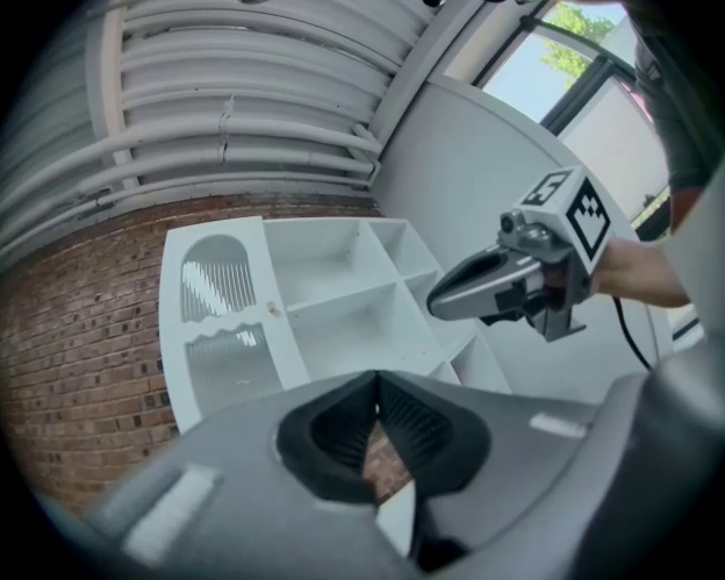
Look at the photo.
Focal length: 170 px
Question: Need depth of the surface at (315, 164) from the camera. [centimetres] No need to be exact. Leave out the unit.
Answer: 96

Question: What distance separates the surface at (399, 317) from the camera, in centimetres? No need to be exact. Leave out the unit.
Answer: 69

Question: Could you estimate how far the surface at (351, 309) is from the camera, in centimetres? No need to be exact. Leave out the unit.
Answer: 72

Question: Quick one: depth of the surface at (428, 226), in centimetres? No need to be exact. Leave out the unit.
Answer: 115

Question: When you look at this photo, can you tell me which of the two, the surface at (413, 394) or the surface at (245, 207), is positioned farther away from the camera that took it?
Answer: surface at (245, 207)

